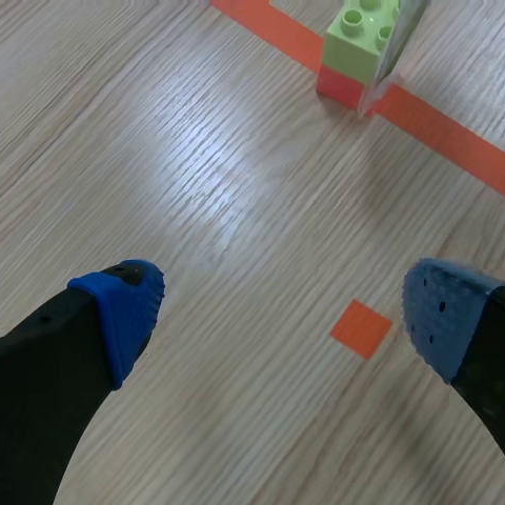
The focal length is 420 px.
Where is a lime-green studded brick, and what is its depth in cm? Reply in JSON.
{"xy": [356, 39], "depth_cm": 16.8}
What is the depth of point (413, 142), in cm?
19.5
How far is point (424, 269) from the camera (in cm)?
11.2
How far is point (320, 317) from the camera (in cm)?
17.8
